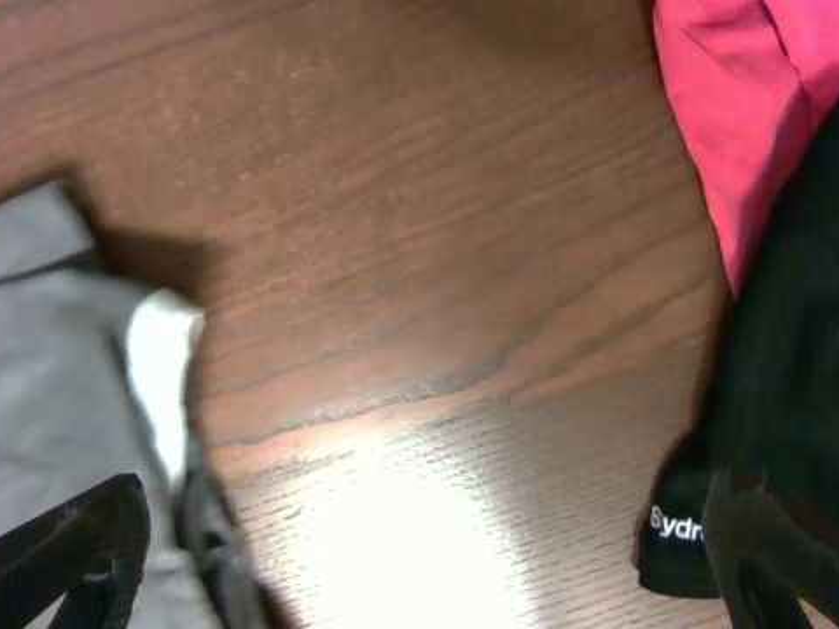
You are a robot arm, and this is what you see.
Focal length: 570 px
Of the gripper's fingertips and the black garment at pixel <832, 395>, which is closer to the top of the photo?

the black garment at pixel <832, 395>

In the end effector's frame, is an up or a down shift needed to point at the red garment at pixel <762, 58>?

up

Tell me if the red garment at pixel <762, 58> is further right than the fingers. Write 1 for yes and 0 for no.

1

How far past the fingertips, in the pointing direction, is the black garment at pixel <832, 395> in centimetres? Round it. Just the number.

13

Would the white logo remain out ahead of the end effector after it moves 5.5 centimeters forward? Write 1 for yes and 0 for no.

1

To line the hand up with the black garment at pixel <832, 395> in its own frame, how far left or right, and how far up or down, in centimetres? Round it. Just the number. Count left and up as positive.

(-17, -6)

